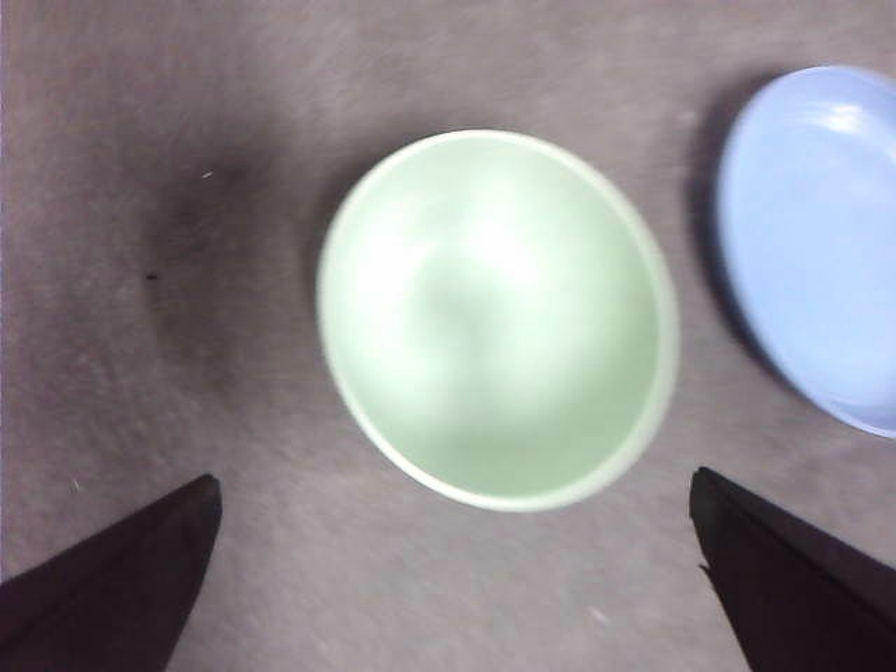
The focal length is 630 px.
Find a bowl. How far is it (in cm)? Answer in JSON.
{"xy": [497, 319], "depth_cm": 28.9}
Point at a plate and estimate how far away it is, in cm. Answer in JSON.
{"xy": [819, 238], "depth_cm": 34.8}
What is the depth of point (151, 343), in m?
0.24
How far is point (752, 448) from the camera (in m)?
0.32
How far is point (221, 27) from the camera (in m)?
0.27
